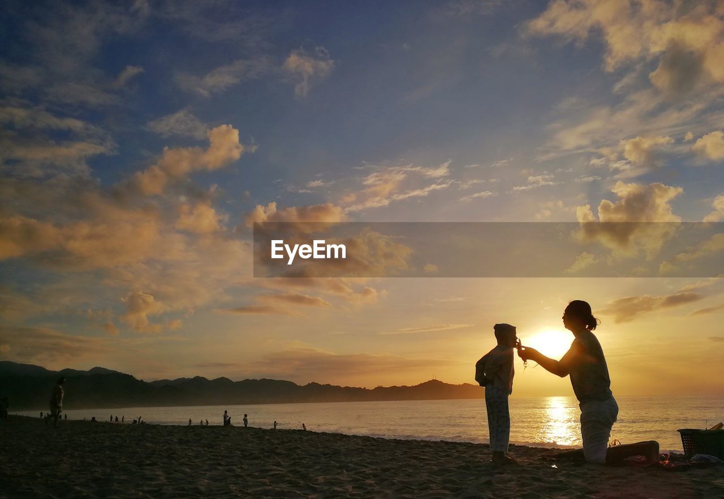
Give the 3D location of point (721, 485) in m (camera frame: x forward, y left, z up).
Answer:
(6.27, -4.80, -3.15)

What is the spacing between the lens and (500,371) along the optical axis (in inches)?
336

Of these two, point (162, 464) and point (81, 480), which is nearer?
point (81, 480)

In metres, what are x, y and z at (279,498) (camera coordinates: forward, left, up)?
(6.38, 1.13, -3.38)

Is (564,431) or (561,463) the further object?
(564,431)

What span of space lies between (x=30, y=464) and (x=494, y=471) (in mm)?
9091

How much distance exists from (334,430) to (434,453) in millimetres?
63519

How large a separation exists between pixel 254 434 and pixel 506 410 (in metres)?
11.9

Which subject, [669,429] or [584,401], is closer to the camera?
[584,401]

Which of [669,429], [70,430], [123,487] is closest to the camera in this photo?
[123,487]

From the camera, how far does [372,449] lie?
38.0ft

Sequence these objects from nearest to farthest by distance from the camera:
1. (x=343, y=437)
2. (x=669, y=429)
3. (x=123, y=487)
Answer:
(x=123, y=487)
(x=343, y=437)
(x=669, y=429)

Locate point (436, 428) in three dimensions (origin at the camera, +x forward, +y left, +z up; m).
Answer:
(77.75, -12.43, -29.65)

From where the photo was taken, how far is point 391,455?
1048 centimetres

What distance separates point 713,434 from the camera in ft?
26.7

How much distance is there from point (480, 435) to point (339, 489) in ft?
177

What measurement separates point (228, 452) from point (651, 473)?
8843 mm

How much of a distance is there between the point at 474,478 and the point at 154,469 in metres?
5.77

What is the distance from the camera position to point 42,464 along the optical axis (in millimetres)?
9500

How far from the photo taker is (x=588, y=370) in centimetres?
735

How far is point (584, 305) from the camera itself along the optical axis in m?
7.54

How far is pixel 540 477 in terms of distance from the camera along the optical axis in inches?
283

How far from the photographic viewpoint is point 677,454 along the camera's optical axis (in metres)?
9.16
